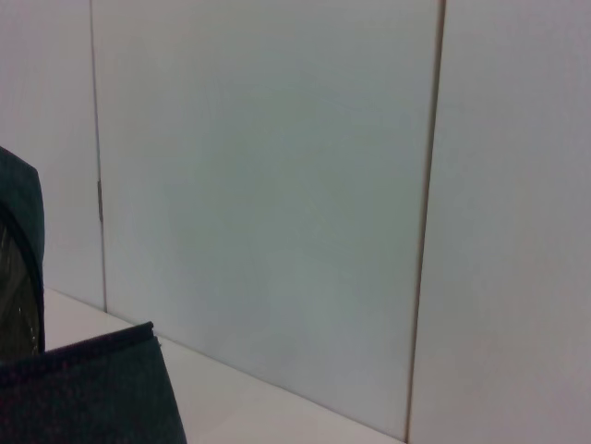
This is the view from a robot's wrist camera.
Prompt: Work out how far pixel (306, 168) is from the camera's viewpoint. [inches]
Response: 17.6 in

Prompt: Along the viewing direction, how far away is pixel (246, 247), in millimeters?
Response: 512 mm

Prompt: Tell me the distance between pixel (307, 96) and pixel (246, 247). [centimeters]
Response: 15.4 cm

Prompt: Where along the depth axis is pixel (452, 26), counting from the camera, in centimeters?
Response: 35.3 cm

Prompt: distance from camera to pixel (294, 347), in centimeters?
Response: 49.8 cm

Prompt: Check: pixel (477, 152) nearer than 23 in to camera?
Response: Yep

